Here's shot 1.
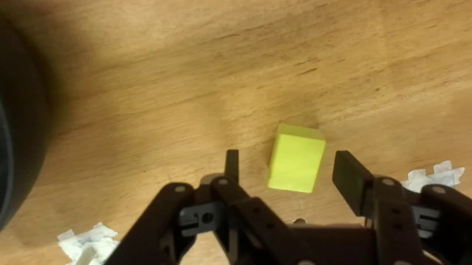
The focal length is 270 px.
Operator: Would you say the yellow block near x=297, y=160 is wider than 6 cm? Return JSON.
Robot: {"result": false}
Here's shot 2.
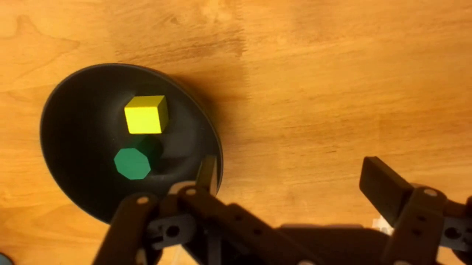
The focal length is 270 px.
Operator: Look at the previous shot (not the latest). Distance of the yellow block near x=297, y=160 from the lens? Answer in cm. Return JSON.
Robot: {"result_cm": 15.8}
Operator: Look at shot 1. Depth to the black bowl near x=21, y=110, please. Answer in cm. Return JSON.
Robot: {"result_cm": 11.7}
